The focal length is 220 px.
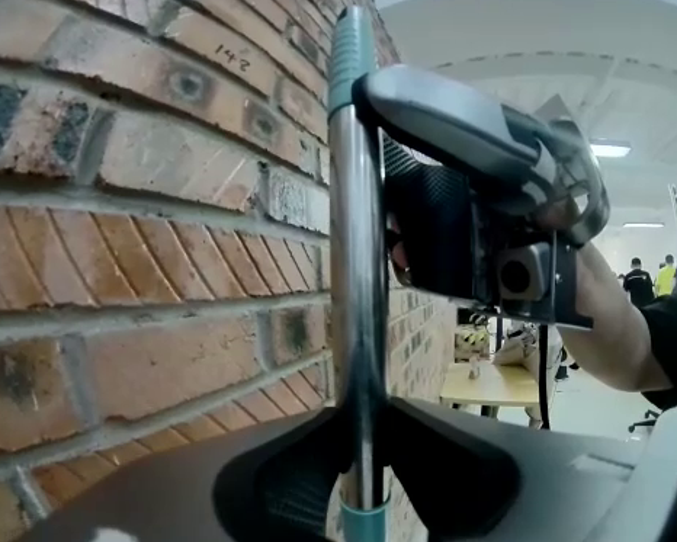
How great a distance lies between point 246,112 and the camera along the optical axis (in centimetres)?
15.9

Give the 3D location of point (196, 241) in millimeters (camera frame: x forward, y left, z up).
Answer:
(127, 89, 19)

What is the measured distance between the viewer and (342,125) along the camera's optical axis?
8.4 centimetres

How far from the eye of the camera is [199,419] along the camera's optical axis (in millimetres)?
109

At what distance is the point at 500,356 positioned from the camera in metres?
1.320

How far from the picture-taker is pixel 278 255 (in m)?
0.186

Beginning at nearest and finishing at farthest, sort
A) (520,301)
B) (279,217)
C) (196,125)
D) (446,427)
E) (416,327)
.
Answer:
1. (446,427)
2. (520,301)
3. (196,125)
4. (279,217)
5. (416,327)

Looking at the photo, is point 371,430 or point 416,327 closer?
point 371,430

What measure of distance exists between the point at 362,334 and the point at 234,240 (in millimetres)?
119

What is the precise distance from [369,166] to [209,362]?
0.143 metres

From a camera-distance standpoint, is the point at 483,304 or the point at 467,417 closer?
the point at 467,417

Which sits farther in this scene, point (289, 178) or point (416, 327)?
point (416, 327)

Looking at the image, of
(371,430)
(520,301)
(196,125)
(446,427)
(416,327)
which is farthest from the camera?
(416,327)

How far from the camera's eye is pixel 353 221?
8.1 cm

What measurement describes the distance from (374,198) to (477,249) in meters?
0.083

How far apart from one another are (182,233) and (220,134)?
80 mm

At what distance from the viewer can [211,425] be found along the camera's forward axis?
0.114 meters

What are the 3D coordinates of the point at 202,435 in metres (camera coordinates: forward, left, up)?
(0.107, 0.090, -0.102)

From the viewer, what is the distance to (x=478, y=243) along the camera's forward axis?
12.1 cm

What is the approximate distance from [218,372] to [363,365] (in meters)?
0.106

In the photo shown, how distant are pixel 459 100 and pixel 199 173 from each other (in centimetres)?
15.1

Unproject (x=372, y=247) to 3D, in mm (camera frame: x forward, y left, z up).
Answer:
(81, -13, 9)

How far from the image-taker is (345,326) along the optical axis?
0.269 ft
